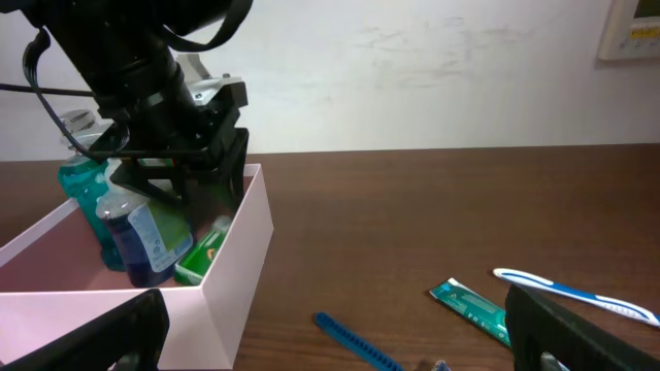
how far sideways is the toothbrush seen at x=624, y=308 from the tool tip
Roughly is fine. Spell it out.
twenty-five centimetres right
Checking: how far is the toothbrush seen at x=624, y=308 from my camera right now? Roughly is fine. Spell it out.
twenty-eight centimetres
